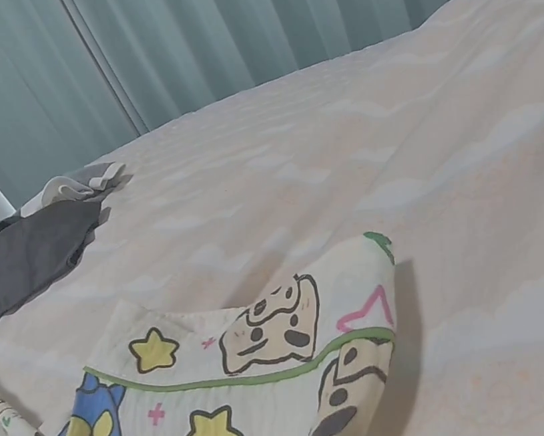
Question: Depth estimate for the spot at pixel column 165, row 51, please. Report lengths in metres.
Answer: 1.414

Question: the depth at the spot at pixel column 419, row 385 in metres?
Answer: 0.073

Question: Given the spot at pixel column 109, row 224 and the spot at pixel column 418, row 93, return the one farther from the camera.
Answer: spot at pixel column 109, row 224

Question: Which one's nearer, the spot at pixel column 384, row 77 or the spot at pixel column 231, row 120?
Answer: spot at pixel column 384, row 77

Question: Say the depth of the spot at pixel column 77, row 206. Report lengths in metres.
Answer: 0.509

